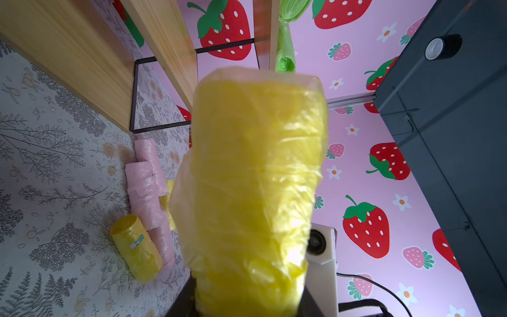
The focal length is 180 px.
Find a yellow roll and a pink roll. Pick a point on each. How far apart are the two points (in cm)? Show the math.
Yellow roll: pixel (136, 247), depth ≈ 32.9 cm
Pink roll: pixel (141, 186), depth ≈ 37.1 cm
Gap in the image plane ≈ 10.1 cm
Depth gap = 37.1 − 32.9 = 4.2 cm
Straight-line distance = √(gap in the image plane² + depth gap²) = √(10.1² + 4.2²) = 10.9 cm
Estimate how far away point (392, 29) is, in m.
0.595
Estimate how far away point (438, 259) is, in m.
0.609
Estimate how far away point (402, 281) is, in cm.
59.8
